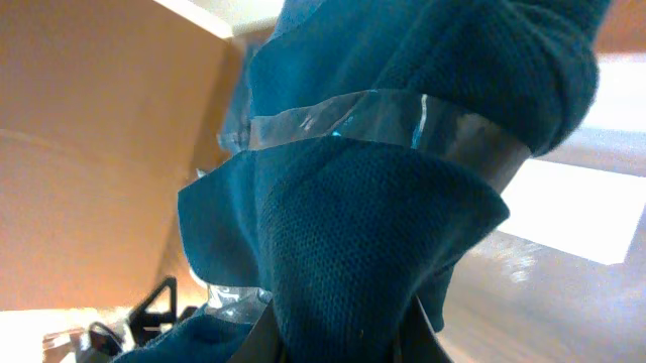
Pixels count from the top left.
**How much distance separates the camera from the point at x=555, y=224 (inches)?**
Relative to the camera, the point at x=555, y=224 sits at a depth of 12 in.

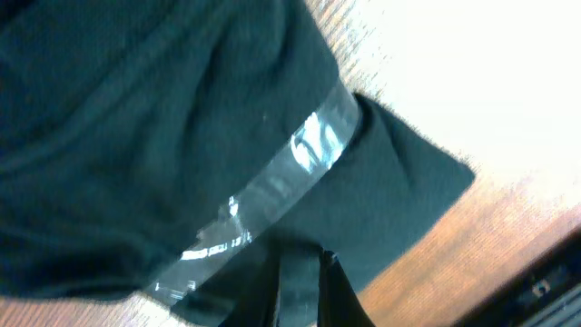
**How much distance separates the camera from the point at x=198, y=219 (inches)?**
Relative to the camera, the point at x=198, y=219 sits at a depth of 4 in.

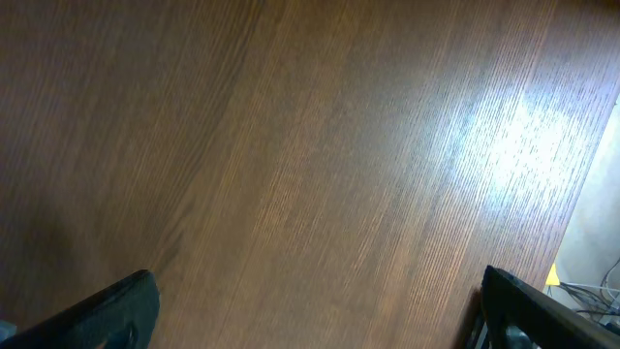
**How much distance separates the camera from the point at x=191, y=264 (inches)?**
Relative to the camera, the point at x=191, y=264 sits at a depth of 13 in.

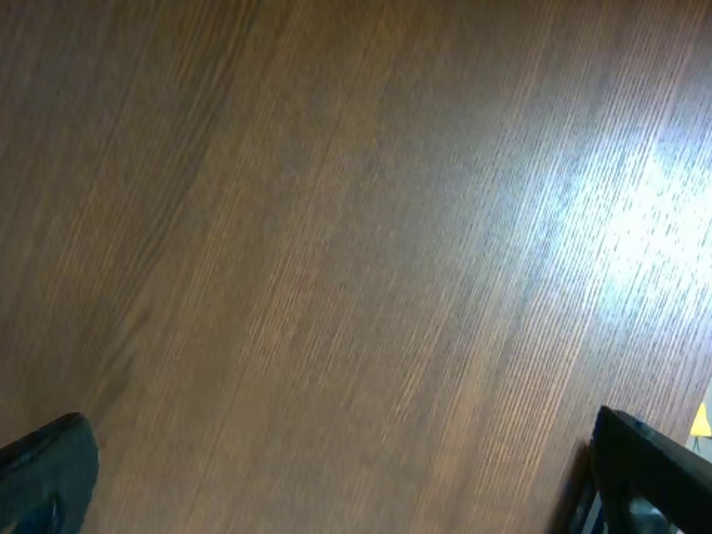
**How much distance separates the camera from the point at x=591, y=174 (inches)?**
Relative to the camera, the point at x=591, y=174 sits at a depth of 13 in.

